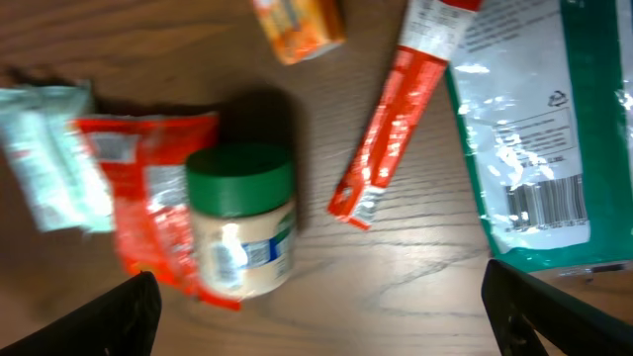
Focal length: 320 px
Out of the green-lidded jar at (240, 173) and the barcode at (546, 203), the TCP is closer to the green-lidded jar.
The lateral shift required before the jaws line up with the red snack bag at (141, 146) is 11.8 centimeters left.
Along the gripper's pointing direction, the red snack bag at (141, 146) lies ahead of the fingertips by 13.4 centimeters.
